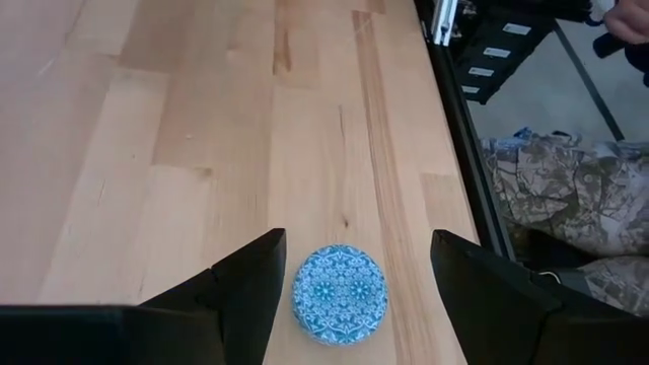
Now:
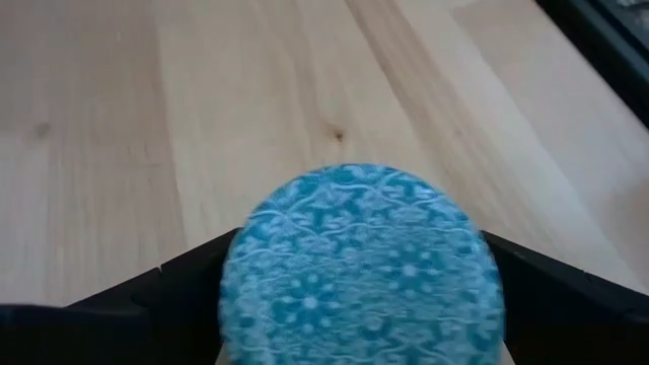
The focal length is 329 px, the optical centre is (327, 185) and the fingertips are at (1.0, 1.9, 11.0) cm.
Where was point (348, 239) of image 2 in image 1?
[342, 274]
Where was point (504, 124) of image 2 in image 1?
[422, 244]
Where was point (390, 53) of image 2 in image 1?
[383, 187]
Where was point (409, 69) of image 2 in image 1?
[388, 199]
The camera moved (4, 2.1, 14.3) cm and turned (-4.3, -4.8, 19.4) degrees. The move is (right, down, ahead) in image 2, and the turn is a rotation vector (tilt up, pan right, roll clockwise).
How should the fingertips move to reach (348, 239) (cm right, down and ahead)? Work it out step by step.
Same point in image 1: (342, 274)
Lens distortion: small
Corrected for the turn = (342, 274) rotated by (4.3, 4.8, -19.4) degrees = (393, 235)
Disparity in x = 393 − 348 = 45 px
Pixels from centre = 393 − 327 = 66 px
Depth = (focal length × move right − pixels from centre × move ahead) / disparity = (329 × 4 − 66 × 14.3) / 45 = (1316 − 943.8) / 45 = 372.2 / 45 = 8.3 cm
Right of the camera = (x − centre x) × depth / focal length = (348 − 327) × 8.3 / 329 = 0.5 cm
Down from the camera = (y − centre y) × depth / focal length = (239 − 185) × 8.3 / 329 = 1.4 cm
Offset = (right, down, depth) − fingertips = (0.5, 1.4, 8.3) − (1.0, 1.9, 11.0) = (-0.5, -0.5, -2.7) cm
Would the fingertips close on that exact spot? maybe
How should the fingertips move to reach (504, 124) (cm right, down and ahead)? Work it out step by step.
Same point in image 1: (422, 244)
Lens distortion: small
Corrected for the turn = (422, 244) rotated by (4.3, 4.8, -19.4) degrees = (462, 180)
Disparity in y = 180 − 124 = 56 px
Pixels from centre = 180 − 185 = -5 px
Depth = (focal length × move down − pixels from centre × move ahead) / disparity = (329 × 2.1 − (-5) × 14.3) / 56 = (690.9 − (-71.5)) / 56 = 762.4 / 56 = 13.6 cm
Right of the camera = (x − centre x) × depth / focal length = (504 − 327) × 13.6 / 329 = 7.3 cm
Down from the camera = (y − centre y) × depth / focal length = (124 − 185) × 13.6 / 329 = -2.5 cm
Offset = (right, down, depth) − fingertips = (7.3, -2.5, 13.6) − (1.0, 1.9, 11.0) = (6.3, -4.4, 2.6) cm
Would the fingertips close on that exact spot? no
